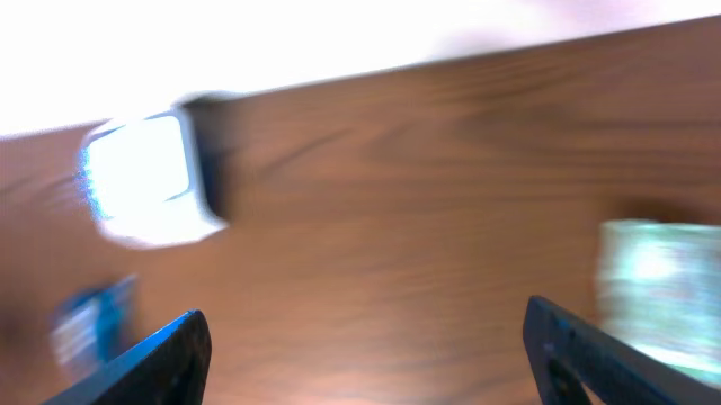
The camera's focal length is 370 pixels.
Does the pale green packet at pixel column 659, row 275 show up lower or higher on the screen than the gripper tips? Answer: Higher
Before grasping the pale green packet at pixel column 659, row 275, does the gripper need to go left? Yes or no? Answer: No
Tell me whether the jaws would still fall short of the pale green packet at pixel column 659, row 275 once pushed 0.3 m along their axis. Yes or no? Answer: No
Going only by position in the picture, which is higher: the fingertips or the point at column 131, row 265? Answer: The point at column 131, row 265
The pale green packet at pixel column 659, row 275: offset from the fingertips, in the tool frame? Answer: 0.249 m to the right / 0.109 m down / 0.177 m forward
